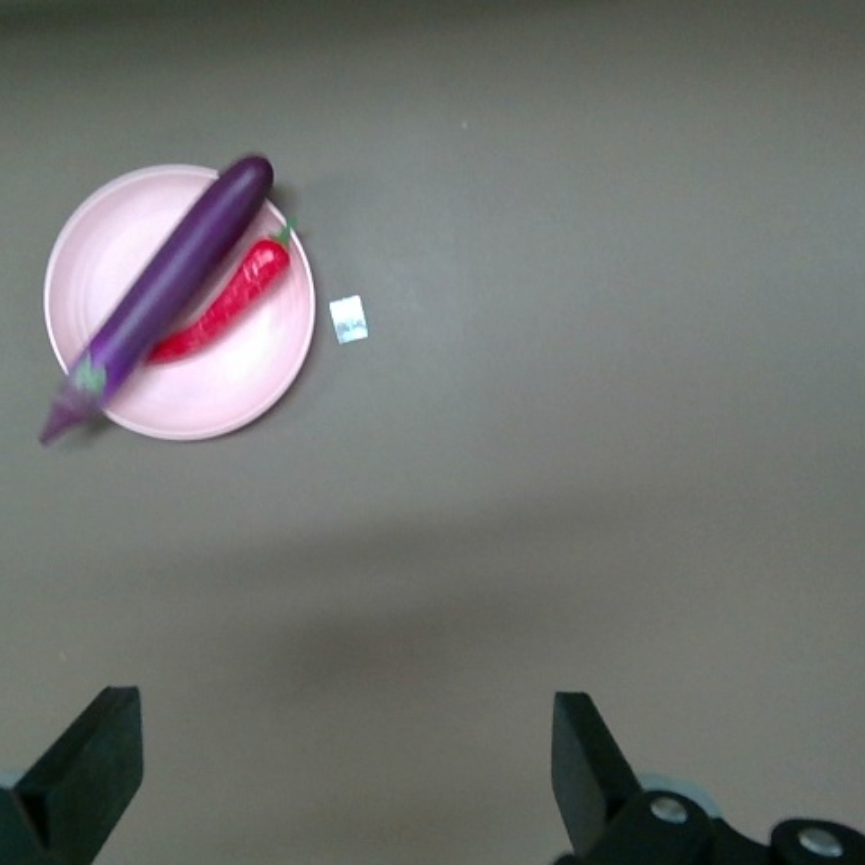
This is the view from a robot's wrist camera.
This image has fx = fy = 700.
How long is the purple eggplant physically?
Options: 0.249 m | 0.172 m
0.249 m
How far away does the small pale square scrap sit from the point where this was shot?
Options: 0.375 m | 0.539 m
0.539 m
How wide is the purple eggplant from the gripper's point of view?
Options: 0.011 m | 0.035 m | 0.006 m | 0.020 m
0.035 m
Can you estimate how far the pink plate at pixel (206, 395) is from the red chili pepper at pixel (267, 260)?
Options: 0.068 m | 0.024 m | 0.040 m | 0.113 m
0.113 m
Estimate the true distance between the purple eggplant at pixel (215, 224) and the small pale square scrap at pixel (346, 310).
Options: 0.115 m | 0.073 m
0.115 m
